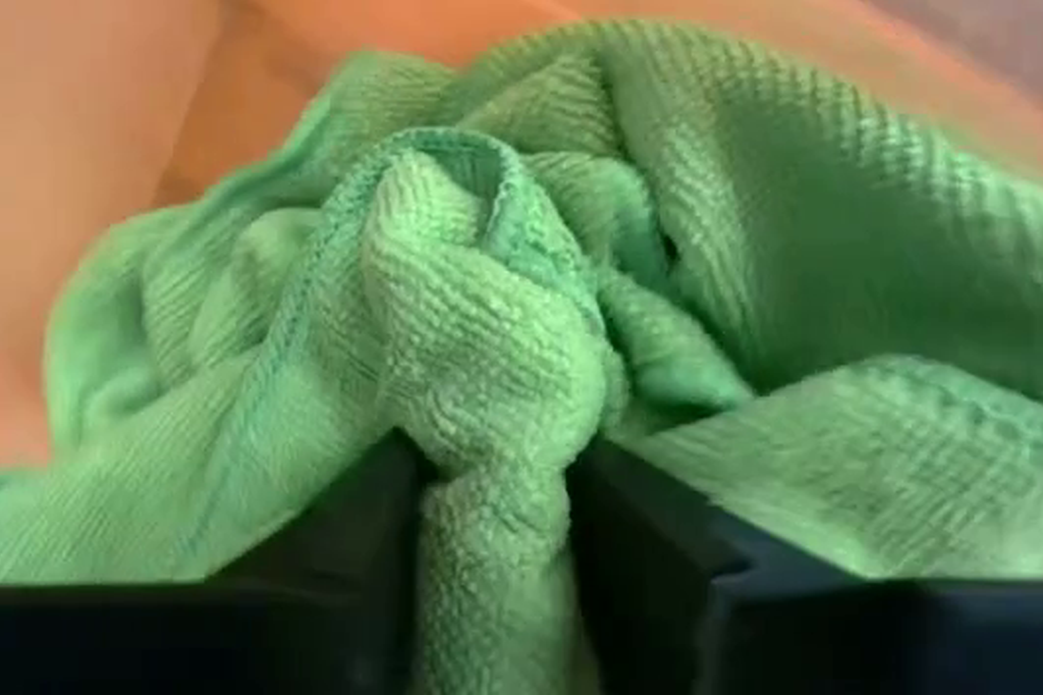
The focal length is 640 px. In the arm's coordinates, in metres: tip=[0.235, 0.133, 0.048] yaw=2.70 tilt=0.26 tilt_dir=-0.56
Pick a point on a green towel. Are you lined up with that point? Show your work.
Green towel: at (482, 324)
Going straight down, the gripper lands at: (494, 453)
Offset right in the picture ~ 0.000 m
Offset up in the picture ~ 0.028 m
Picture right, in the arm's axes = (cos(yaw), sin(yaw)) = (cos(2.70), sin(2.70)) = (-0.904, 0.427)
Picture up, in the arm's axes = (-sin(yaw), cos(yaw)) = (-0.427, -0.904)
Move = offset right * picture right + offset up * picture up = 0.000 * (-0.904, 0.427) + 0.028 * (-0.427, -0.904) = (-0.012, -0.025) m
Target = tip + move = (0.235, 0.133) + (-0.012, -0.025) = (0.223, 0.108) m
Distance to move = sqrt((-0.012)**2 + (-0.025)**2) = 0.028 m
Lined up (within 0.02 m)? 0.028 >= 0.02, so no
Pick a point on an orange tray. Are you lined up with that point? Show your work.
Orange tray: at (12, 222)
Going straight down, the gripper lands at: (494, 453)
Offset right in the picture ~ -0.154 m
Offset up in the picture ~ 0.027 m
Picture right, in the arm's axes = (cos(yaw), sin(yaw)) = (cos(2.70), sin(2.70)) = (-0.904, 0.427)
Picture up, in the arm's axes = (-sin(yaw), cos(yaw)) = (-0.427, -0.904)
Move = offset right * picture right + offset up * picture up = -0.154 * (-0.904, 0.427) + 0.027 * (-0.427, -0.904) = (0.128, -0.090) m
Target = tip + move = (0.235, 0.133) + (0.128, -0.090) = (0.363, 0.043) m
Distance to move = sqrt(0.128**2 + (-0.090)**2) = 0.156 m
Lined up (within 0.02 m)? 0.156 >= 0.02, so no
